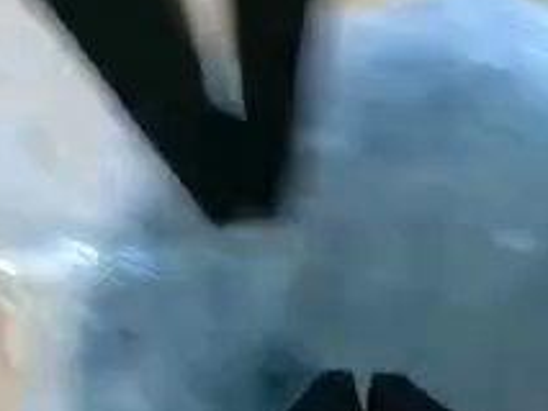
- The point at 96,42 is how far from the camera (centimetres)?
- The point at 96,42 sits about 7.1 centimetres away.
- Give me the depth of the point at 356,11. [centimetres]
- Looks like 17.8 centimetres.
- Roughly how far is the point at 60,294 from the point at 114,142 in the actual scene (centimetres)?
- approx 3.5 centimetres
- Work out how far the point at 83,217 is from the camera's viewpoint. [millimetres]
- 185 millimetres or so.
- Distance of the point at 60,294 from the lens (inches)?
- Looks like 7.2 inches.
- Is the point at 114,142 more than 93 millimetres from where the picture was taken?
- Yes.
